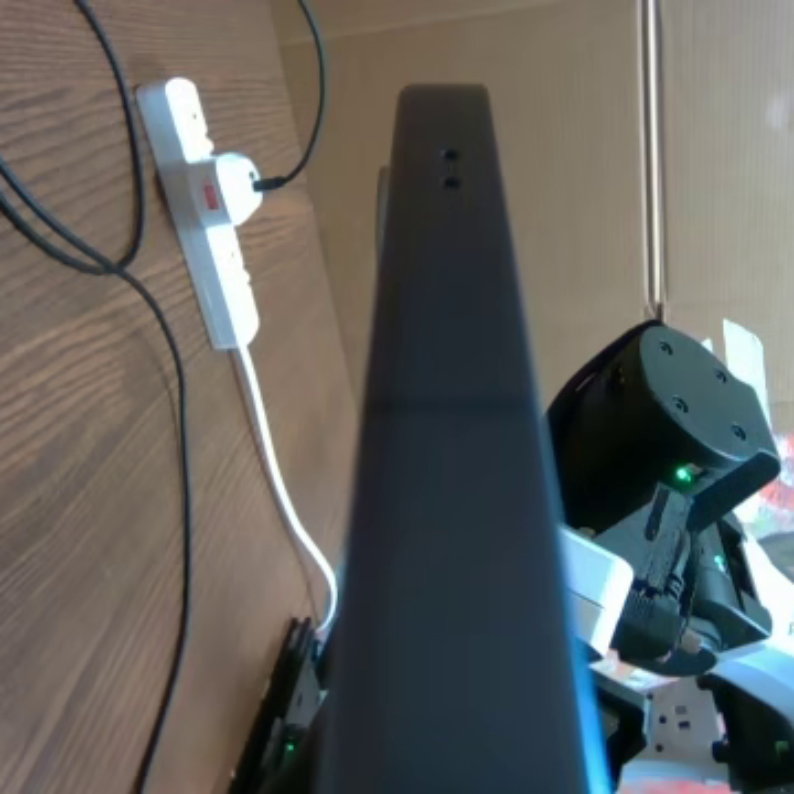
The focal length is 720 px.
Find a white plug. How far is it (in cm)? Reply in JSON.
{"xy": [206, 177], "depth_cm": 51.9}
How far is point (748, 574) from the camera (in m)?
0.327
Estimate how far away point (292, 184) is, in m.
0.853
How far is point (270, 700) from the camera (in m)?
0.619
